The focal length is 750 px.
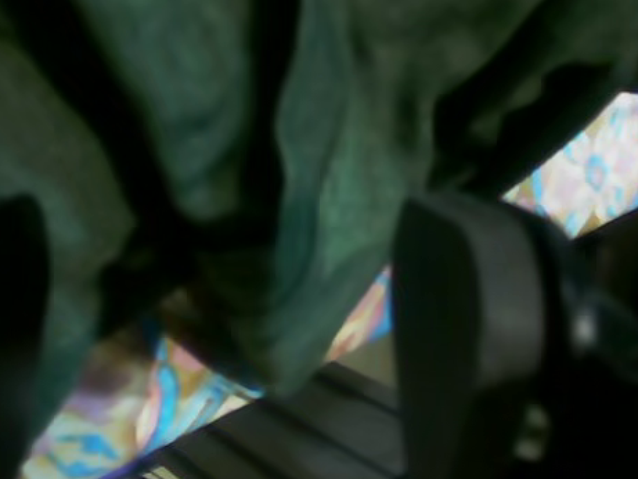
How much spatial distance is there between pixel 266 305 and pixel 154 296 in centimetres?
2.3

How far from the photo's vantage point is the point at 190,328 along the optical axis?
0.174m

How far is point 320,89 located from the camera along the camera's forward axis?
0.147 meters

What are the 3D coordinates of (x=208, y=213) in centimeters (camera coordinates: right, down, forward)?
(-2.1, -0.5, 13.7)

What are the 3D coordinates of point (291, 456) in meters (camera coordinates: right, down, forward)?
(-0.010, 0.078, 0.266)

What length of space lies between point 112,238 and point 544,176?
0.188m

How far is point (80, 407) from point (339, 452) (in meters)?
0.121

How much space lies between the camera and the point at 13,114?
0.383 ft

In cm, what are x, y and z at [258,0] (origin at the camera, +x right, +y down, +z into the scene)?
(-1.1, -4.3, 13.8)

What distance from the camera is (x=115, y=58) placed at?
0.115m

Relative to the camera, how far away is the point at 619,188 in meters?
0.322

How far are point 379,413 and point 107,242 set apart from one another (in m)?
0.164

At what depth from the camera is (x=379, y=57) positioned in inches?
6.48

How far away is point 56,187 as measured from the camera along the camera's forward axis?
12.3cm

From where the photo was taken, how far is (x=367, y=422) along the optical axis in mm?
269

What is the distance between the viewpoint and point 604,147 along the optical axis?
0.997ft
